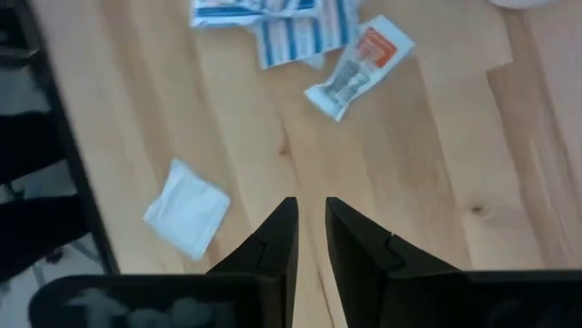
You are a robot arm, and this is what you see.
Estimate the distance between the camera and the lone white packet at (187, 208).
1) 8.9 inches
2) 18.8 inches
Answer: 1
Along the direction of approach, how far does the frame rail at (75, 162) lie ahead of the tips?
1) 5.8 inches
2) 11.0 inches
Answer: 1
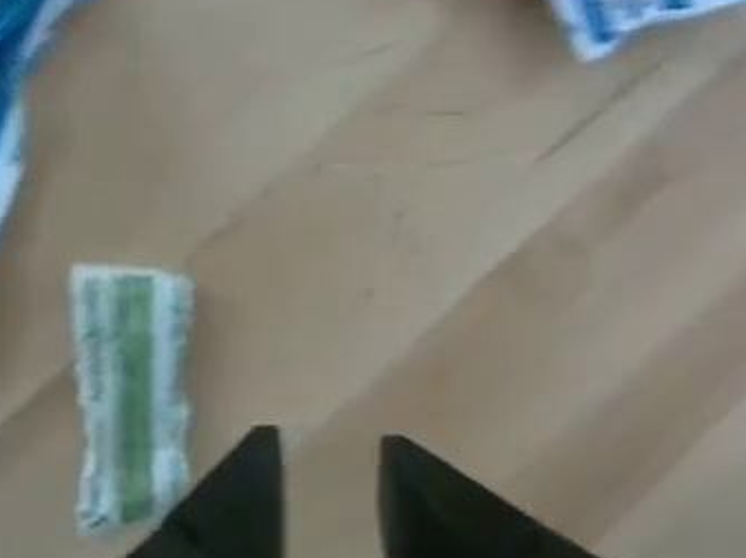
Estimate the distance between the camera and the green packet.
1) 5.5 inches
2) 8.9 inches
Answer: 1
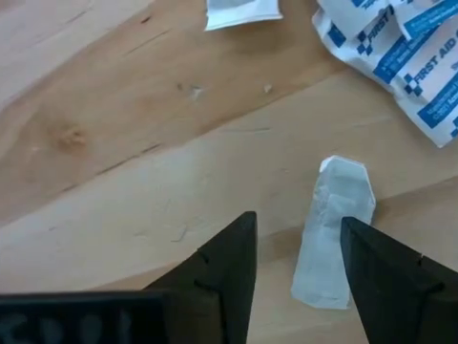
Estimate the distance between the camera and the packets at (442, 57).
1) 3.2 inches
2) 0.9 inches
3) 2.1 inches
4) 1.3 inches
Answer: 1
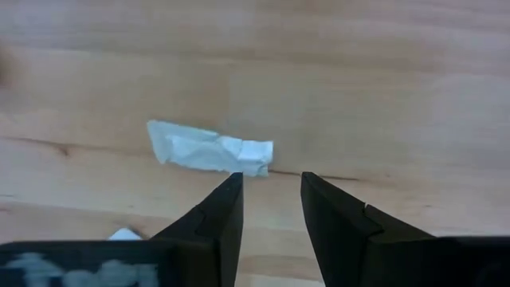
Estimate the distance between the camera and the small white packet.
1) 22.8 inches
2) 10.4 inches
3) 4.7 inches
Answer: 3
